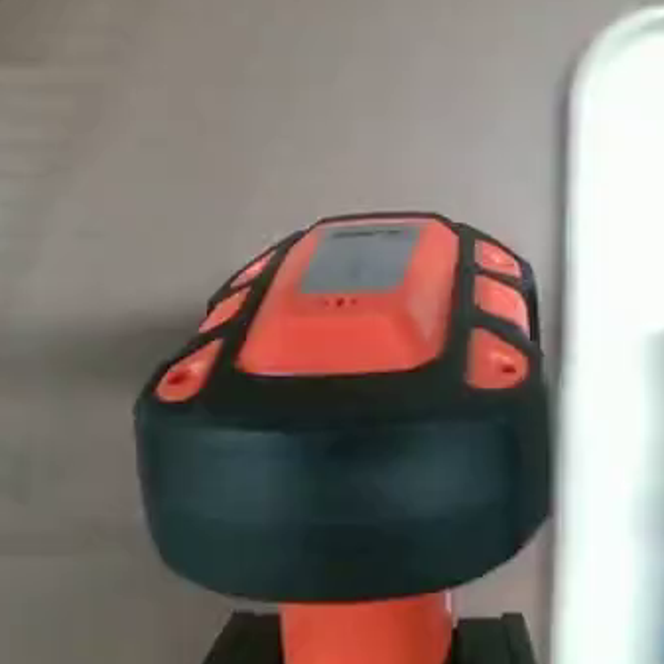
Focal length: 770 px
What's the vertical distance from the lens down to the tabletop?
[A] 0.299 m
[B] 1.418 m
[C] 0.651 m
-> [A] 0.299 m
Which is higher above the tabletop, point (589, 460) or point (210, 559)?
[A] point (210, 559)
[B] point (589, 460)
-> [A] point (210, 559)
